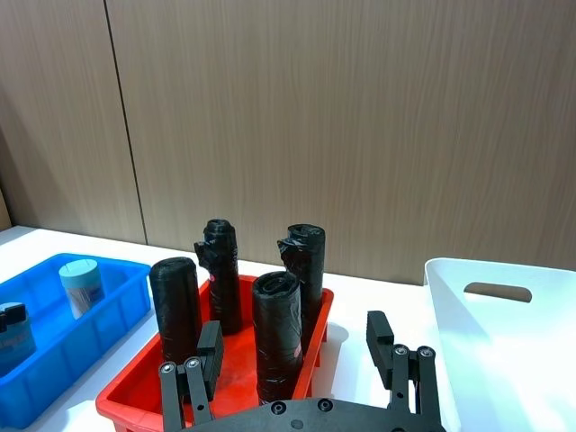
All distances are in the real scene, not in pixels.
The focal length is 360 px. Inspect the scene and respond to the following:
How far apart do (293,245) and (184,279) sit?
130 mm

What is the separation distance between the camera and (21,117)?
74.3cm

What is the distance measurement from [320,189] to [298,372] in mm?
328

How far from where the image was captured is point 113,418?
29.8 centimetres

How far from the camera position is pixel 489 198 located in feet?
1.71

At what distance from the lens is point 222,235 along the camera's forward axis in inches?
17.32

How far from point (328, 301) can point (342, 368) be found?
0.08 m

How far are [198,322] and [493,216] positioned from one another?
17.57 inches

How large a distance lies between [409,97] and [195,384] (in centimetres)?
48.9

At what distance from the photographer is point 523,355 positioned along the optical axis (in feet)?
1.46

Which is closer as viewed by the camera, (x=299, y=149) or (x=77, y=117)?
(x=299, y=149)

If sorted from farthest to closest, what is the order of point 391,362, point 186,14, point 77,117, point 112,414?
point 77,117 → point 186,14 → point 112,414 → point 391,362

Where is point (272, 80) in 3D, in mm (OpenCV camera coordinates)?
(-23, -215, 560)

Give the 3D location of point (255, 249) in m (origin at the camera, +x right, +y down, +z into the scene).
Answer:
(-0.060, 0.064, 0.685)

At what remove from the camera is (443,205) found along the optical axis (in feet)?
1.79

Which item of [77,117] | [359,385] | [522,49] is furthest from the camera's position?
[77,117]

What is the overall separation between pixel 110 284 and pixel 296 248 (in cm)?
33.7

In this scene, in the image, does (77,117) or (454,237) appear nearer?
(454,237)

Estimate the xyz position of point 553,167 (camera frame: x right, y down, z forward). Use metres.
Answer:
(0.364, -0.066, 0.480)

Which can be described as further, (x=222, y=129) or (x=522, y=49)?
(x=222, y=129)

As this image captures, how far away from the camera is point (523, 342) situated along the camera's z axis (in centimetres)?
45.2

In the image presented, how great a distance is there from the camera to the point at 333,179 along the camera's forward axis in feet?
1.92

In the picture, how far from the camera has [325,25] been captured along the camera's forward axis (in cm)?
50.8
